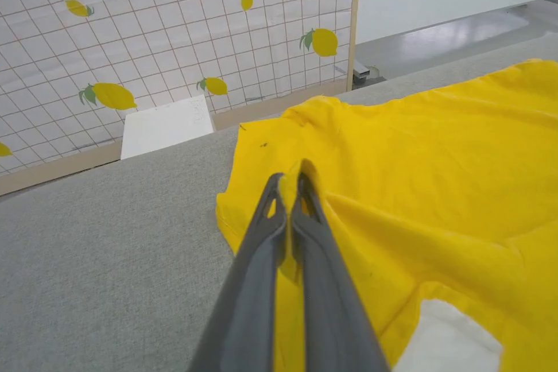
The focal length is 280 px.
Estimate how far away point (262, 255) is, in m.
0.071
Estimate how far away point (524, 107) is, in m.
0.273
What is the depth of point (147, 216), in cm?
24.8
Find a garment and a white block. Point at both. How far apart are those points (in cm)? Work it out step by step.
Garment: pixel (457, 160), depth ≈ 24.2 cm
White block: pixel (163, 126), depth ≈ 71.9 cm
Offset across the image ≈ 45.9 cm
Depth offset = 71.9 - 24.2 = 47.7 cm
Distance = √(offset across the image² + depth offset²) = √(45.9² + 47.7²) = 66.2 cm
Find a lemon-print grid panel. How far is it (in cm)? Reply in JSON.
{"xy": [113, 40], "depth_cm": 63.7}
